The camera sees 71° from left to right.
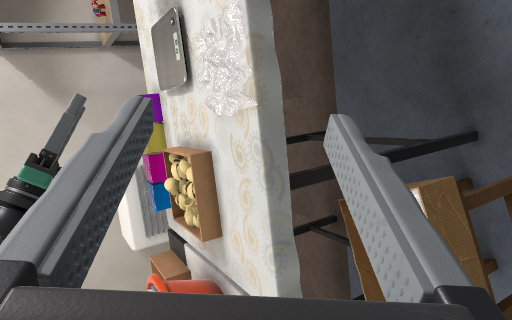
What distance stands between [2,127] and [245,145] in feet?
6.510

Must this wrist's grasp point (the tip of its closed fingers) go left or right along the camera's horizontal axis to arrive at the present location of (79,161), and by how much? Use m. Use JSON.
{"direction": "left", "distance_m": 0.047}

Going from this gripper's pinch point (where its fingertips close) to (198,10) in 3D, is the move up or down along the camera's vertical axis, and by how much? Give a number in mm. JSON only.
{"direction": "up", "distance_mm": 284}

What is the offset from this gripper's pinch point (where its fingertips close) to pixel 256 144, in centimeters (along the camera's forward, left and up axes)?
(44.3, -0.8, 0.9)

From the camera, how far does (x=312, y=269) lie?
1.846m

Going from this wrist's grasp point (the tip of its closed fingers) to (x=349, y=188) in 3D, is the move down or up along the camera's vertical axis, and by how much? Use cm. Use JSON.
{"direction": "down", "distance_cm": 2.8}

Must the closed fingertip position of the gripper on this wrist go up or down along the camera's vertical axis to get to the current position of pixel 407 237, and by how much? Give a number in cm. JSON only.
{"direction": "down", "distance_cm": 3.9}

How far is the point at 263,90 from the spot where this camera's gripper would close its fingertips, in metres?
0.433

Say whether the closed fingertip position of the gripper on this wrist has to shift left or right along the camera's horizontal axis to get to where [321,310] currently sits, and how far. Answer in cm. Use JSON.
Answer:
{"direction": "right", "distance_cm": 1.8}

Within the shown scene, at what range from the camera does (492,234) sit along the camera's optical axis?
1.024 meters

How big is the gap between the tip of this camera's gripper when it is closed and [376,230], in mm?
84

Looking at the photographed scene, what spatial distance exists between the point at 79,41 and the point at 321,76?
154.6 cm

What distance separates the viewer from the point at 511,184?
2.683 feet

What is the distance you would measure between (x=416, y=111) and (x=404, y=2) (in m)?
0.348

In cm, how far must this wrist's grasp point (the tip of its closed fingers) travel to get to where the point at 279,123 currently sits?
44.9

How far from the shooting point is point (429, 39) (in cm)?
108.4

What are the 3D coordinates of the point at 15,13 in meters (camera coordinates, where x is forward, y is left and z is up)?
(2.009, 1.355, 0.825)

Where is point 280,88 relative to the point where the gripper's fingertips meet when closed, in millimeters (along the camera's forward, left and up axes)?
(435, -48, 103)

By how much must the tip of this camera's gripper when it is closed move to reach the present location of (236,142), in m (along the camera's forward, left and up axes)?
(0.508, 0.030, 0.015)

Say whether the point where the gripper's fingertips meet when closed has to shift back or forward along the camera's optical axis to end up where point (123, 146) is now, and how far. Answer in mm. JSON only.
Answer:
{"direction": "back", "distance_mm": 46}
